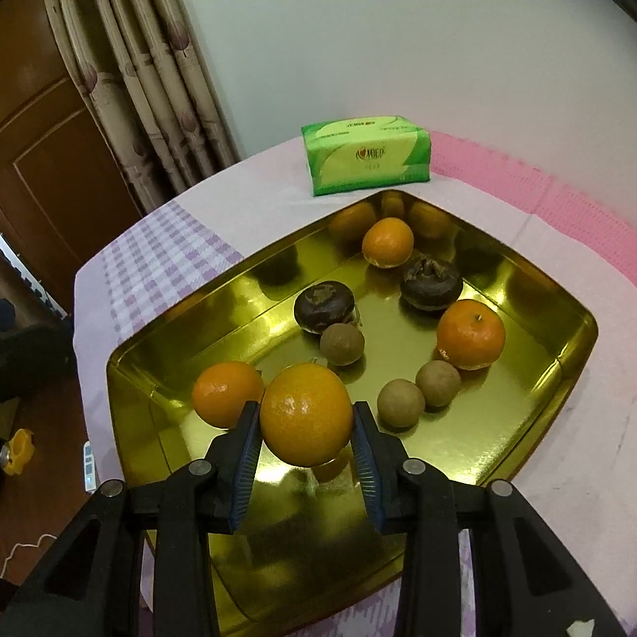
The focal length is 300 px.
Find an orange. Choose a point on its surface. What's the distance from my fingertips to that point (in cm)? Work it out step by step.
Where the fingertips would meet: pixel (307, 416), depth ≈ 12.9 cm
Orange: pixel (306, 405), depth ≈ 10.2 cm
Ahead = object depth − fingertip depth = 10.2 − 12.9 = -2.7 cm
Right of the fingertips ≈ -0.1 cm
Down from the fingertips ≈ -1.1 cm
Distance = √(ahead² + right² + down²) = √((-2.7)² + (-0.1)² + (-1.1)²) = 2.9 cm
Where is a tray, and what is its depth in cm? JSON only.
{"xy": [306, 553], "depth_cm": 12.0}
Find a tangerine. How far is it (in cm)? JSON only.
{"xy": [472, 334], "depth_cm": 13.8}
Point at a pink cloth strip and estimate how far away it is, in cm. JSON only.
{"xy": [504, 178], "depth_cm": 27.5}
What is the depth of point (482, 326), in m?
0.137
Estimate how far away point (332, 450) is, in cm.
10.1
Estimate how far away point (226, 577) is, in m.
0.116
